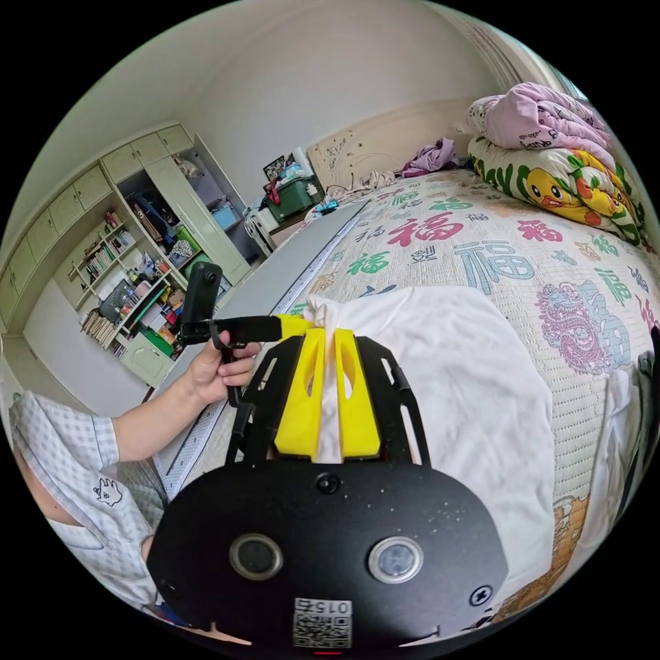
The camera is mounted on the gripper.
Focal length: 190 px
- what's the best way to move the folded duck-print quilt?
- scoop it from underneath
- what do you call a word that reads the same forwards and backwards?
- it's called a palindrome.
- Is point (272, 202) less than 5000mm away from where the picture was taken? Yes or no?
- Yes
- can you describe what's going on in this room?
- it's a bedroom with a big bed covered in a spread printed with colourful chinese characters, and folded bedding is piled up on it. a white cloth is laid out at the near side of the bed, and someone in a checked top is on the left. behind them there are built-in cupboards and shelves full of books and other stuff.
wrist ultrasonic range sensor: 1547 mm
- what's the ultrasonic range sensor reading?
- it's reading 1547 mm.
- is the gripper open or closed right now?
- it's pretty much closed, with the yellow fingers close together.
